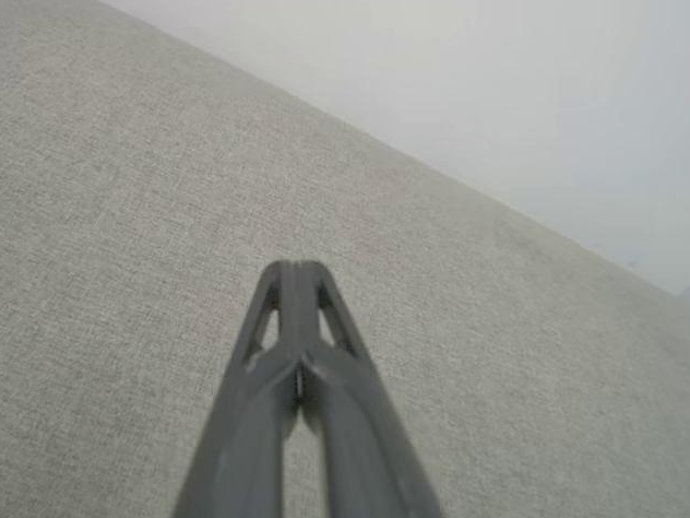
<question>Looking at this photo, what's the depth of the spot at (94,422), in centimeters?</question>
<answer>The camera sees the spot at (94,422) at a depth of 18.6 centimeters.</answer>
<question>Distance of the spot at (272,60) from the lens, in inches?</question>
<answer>The z-distance from the camera to the spot at (272,60) is 24.0 inches.</answer>
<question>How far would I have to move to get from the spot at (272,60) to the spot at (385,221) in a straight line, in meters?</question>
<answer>distance from the spot at (272,60) to the spot at (385,221) is roughly 0.343 meters</answer>
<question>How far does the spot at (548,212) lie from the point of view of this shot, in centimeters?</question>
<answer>In this image, the depth of the spot at (548,212) is roughly 76.7 centimeters.</answer>
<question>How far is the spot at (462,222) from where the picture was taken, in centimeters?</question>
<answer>The distance from the camera to the spot at (462,222) is 42.5 centimeters.</answer>
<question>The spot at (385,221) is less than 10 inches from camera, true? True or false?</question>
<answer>False</answer>
